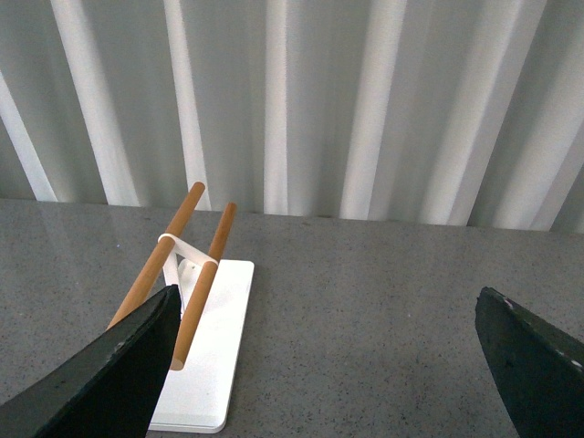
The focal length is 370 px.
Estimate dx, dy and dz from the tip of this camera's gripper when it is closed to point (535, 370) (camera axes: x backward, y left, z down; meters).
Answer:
(0.023, -0.044, 0.010)

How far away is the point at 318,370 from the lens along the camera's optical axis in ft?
1.310

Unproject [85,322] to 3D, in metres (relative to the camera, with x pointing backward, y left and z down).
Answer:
(-0.442, 0.252, 0.120)

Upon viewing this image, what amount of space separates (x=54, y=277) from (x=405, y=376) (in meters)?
0.485

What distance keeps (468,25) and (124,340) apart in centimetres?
61.3

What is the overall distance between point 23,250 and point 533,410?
0.680 metres

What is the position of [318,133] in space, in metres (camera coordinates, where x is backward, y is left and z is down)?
(-0.613, -0.044, -0.152)

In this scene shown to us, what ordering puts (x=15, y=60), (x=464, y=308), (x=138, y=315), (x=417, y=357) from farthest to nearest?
(x=15, y=60)
(x=464, y=308)
(x=417, y=357)
(x=138, y=315)

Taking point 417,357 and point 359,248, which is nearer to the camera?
point 417,357

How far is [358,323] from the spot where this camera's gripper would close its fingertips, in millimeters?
381

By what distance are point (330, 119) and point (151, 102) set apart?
306 mm

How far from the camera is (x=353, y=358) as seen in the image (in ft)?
1.360

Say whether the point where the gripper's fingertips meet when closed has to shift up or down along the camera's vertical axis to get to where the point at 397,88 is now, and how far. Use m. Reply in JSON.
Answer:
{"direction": "up", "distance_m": 0.230}

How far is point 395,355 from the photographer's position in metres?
0.421

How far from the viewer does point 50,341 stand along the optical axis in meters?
0.416

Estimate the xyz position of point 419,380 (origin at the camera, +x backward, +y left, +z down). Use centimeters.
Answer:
(-39.4, -13.9, 16.9)

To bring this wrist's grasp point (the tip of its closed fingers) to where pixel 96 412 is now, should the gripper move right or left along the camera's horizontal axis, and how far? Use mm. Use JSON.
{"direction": "left", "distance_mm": 44}

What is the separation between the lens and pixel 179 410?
34.9cm

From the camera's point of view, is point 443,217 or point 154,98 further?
point 443,217

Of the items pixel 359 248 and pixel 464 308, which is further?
pixel 359 248

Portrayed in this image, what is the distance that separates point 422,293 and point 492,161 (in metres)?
0.291

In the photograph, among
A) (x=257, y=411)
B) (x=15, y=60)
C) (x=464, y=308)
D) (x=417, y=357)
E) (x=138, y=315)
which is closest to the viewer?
(x=138, y=315)

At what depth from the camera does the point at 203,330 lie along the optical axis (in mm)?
436

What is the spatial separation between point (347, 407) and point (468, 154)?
17.72 inches

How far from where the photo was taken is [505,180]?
657mm

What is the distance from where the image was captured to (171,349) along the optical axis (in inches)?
3.73

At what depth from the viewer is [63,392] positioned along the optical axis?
0.062 m
